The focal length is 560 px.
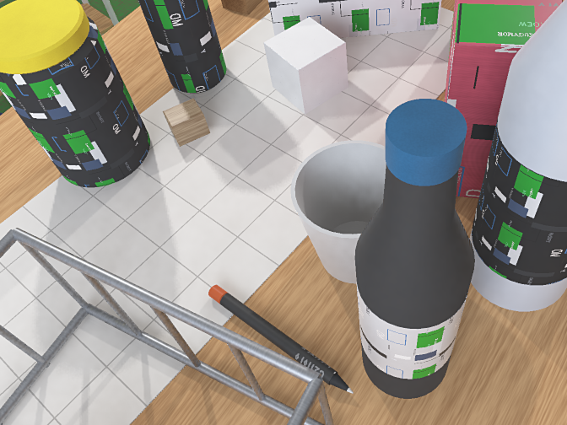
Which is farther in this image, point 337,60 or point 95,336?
point 337,60

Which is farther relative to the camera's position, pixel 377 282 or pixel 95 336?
pixel 95 336

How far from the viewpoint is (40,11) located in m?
0.439

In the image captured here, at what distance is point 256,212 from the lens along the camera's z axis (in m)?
0.485

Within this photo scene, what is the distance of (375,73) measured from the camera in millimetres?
566

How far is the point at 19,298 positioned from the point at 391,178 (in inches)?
14.37

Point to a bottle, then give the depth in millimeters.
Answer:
(415, 253), 246 millimeters

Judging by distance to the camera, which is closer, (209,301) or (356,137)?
(209,301)

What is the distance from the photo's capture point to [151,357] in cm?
42.0

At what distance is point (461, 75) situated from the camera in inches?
14.26

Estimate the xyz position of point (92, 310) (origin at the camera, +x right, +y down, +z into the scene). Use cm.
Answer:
(-14.7, 7.6, 44.1)

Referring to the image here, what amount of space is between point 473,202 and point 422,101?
26.8 centimetres

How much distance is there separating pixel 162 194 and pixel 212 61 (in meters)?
0.146

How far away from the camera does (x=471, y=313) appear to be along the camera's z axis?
0.404m

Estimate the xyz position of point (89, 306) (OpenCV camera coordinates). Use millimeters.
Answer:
(-150, 73, 444)

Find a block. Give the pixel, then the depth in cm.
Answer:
(186, 121), 52.4 cm

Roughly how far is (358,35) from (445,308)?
40.8cm

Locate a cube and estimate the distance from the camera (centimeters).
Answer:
[307,64], 50.4 centimeters

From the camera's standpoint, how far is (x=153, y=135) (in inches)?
21.94

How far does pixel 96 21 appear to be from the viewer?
1898mm

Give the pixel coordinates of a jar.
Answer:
(65, 88)
